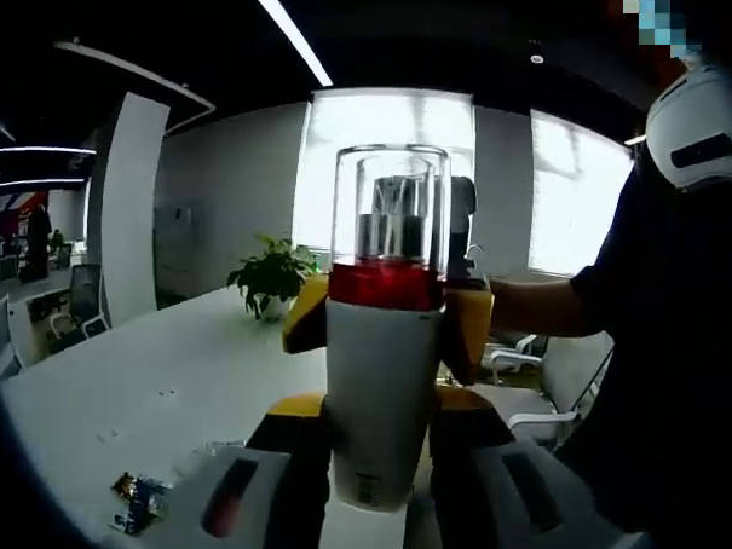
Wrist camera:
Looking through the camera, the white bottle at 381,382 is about 7.5 cm away.
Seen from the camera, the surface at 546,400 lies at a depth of 94.2 cm.
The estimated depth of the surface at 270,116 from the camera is 239.5 cm.
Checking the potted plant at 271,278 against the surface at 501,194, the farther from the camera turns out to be the surface at 501,194.
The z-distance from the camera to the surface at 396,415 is 7.7 cm.
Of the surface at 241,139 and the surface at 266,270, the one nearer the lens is the surface at 266,270.
